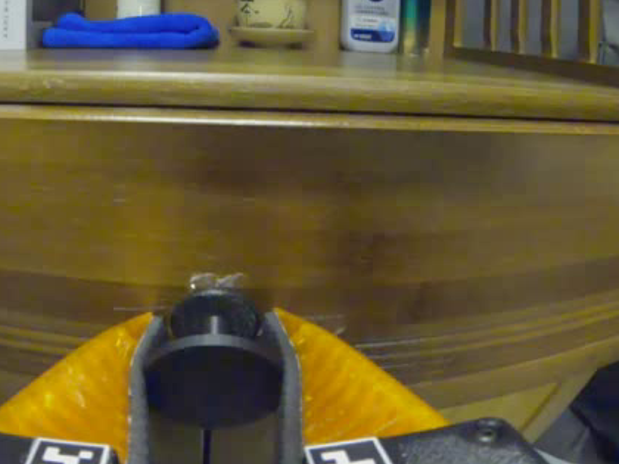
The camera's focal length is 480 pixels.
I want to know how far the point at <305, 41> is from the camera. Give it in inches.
16.4 inches
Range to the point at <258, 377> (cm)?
12.0 centimeters
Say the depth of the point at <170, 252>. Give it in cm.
15.4 centimeters
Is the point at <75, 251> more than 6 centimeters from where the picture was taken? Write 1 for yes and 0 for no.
1
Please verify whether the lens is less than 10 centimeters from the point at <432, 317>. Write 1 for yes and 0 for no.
0
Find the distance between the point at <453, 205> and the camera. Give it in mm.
164 millimeters
